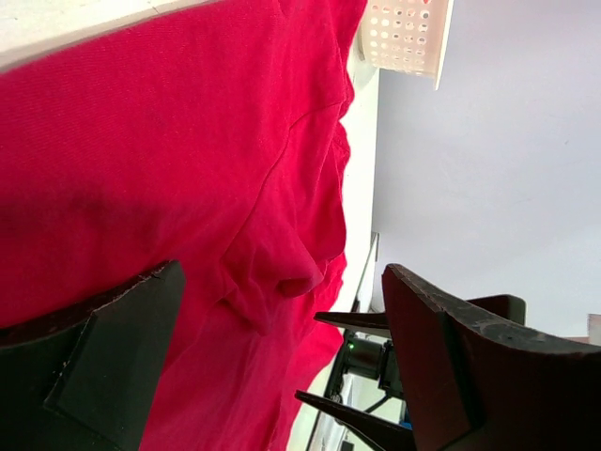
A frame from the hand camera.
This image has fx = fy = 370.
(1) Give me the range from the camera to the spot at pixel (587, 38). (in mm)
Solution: 495 mm
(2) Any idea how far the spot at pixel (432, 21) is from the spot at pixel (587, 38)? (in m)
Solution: 0.313 m
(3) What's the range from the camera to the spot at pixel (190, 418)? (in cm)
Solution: 18.5 cm
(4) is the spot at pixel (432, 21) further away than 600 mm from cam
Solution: no
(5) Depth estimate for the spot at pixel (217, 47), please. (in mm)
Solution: 153 mm
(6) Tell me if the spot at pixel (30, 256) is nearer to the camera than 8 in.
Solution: yes
